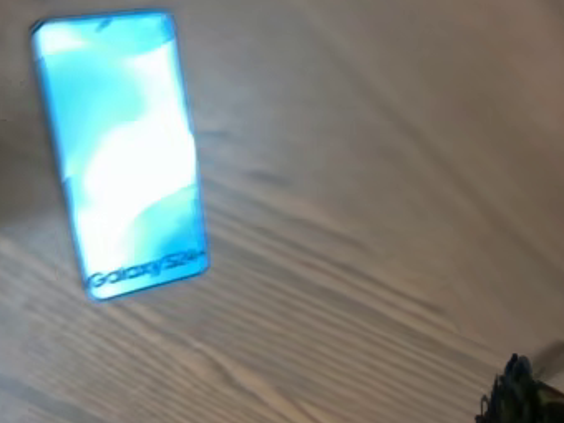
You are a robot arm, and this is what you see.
Say the depth of point (412, 322). Report lengths in cm. approximately 43.5 cm
What's the camera depth reading for point (20, 294) in cm? approximately 29.3 cm
Which is closer: point (70, 339), point (443, 208)? point (70, 339)
Is it point (461, 405) or point (327, 186) that's closer to the camera? point (327, 186)
I'd like the distance from the camera to point (259, 317). Report lengths in cm. approximately 36.8 cm
Give the 3D distance separating point (412, 322) and point (327, 186). Report lengths in cm. approximately 14.1 cm
